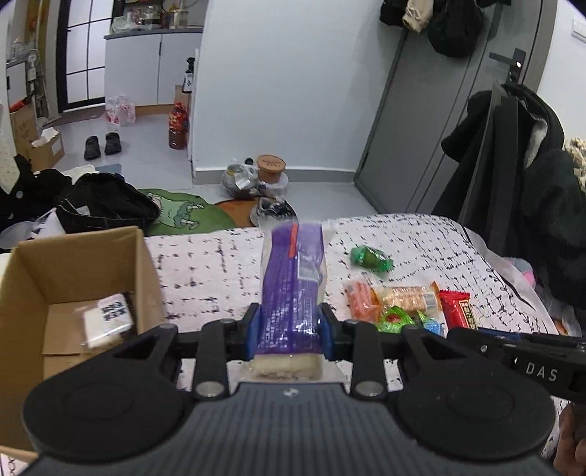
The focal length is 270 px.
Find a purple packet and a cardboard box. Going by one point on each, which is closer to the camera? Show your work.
Purple packet: at (293, 276), depth ≈ 15.1 cm
Cardboard box: at (76, 268), depth ≈ 22.1 cm
Compare the depths: 15.1 < 22.1
Closer: purple packet
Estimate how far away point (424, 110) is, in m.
1.027
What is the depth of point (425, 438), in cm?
4.0
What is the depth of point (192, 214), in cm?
110.3
